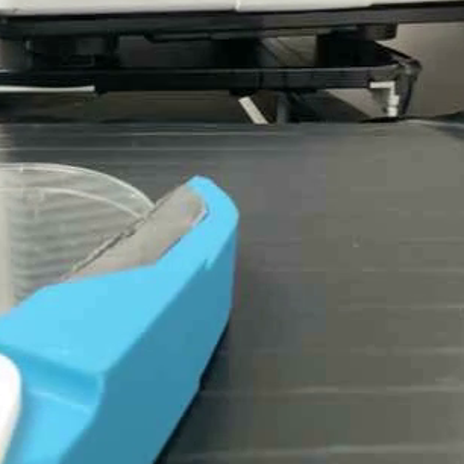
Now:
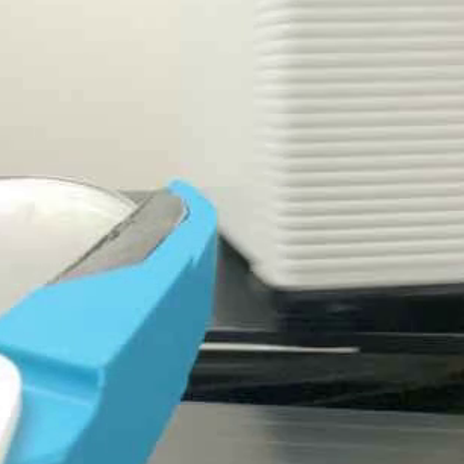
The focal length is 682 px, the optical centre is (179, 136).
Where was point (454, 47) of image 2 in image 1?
out of view
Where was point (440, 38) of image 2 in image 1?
out of view
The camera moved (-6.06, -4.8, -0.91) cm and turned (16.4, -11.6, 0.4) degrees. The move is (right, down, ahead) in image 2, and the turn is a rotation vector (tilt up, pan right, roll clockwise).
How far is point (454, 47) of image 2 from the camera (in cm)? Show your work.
In image 1: out of view, so can't triangulate
Depth by eye ≈ 33.6 cm
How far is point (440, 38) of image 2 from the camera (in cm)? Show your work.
In image 1: out of view, so can't triangulate
Depth by eye ≈ 33.7 cm
